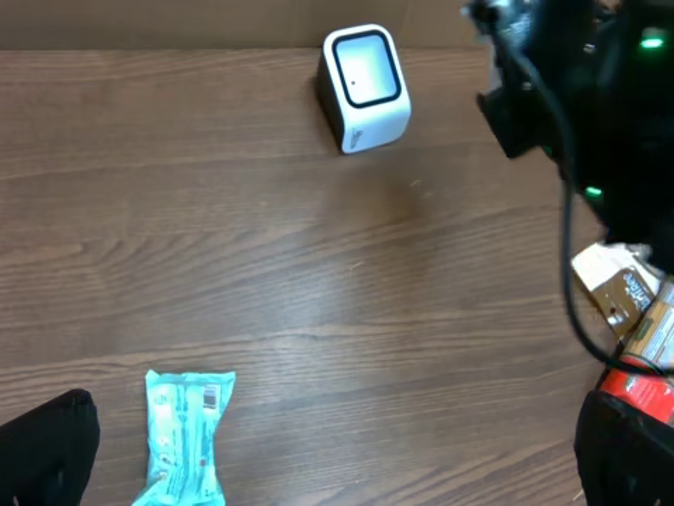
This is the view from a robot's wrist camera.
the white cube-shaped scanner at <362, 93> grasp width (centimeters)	10.4
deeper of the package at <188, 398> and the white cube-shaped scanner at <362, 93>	white cube-shaped scanner
